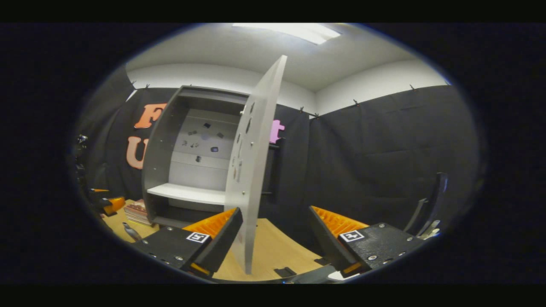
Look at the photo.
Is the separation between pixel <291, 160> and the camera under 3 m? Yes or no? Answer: yes
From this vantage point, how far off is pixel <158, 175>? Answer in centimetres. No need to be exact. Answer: 49 cm
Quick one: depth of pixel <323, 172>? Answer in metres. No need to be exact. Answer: 1.11 m
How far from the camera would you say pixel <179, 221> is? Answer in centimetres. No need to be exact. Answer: 54 cm
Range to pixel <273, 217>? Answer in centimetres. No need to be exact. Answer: 105 cm
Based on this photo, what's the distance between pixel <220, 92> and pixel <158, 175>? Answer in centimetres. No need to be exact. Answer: 58 cm
